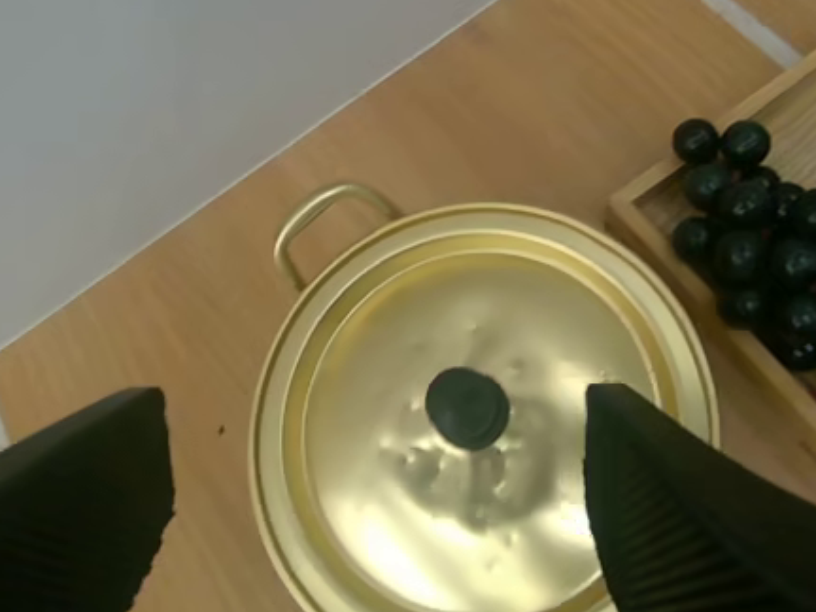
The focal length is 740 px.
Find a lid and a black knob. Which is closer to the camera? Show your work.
Lid: at (422, 416), depth ≈ 26.7 cm
Black knob: at (467, 407), depth ≈ 24.2 cm
Comparison: 24.2 < 26.7
Closer: black knob
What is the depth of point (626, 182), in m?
0.37
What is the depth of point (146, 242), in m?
0.41
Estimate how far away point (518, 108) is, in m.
0.40
